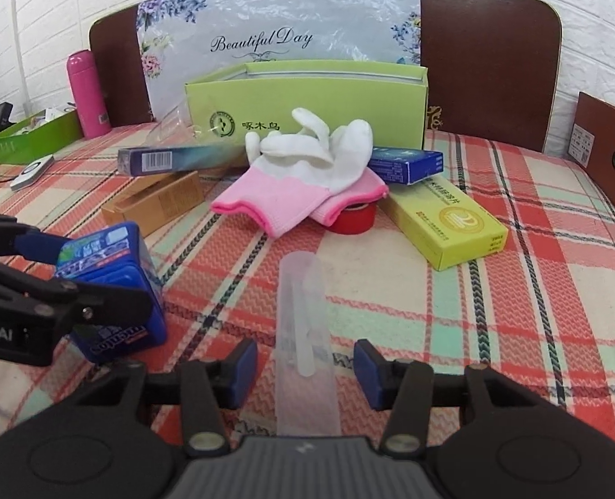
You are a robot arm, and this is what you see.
The purple box seen at <177, 160> is farther from the camera than the yellow box seen at <447, 216> by 1.4 inches.
The picture puts the dark blue box seen at <407, 162> at a depth of 9.5 inches.
Weighing the red tape roll seen at <355, 218> against the point at <161, 11> for camera distance, the nearer is the red tape roll seen at <355, 218>.
Seen from the camera, the mint box seen at <116, 255> lies at a depth of 5.9 inches.
Between the mint box seen at <116, 255> and the yellow box seen at <447, 216>, the distance is 8.6 inches.
The pink bottle seen at <87, 95> and the purple box seen at <177, 160> sit about 18.9 inches from each other.
The camera is separated from the plaid tablecloth seen at <483, 333> by 6.7 inches.
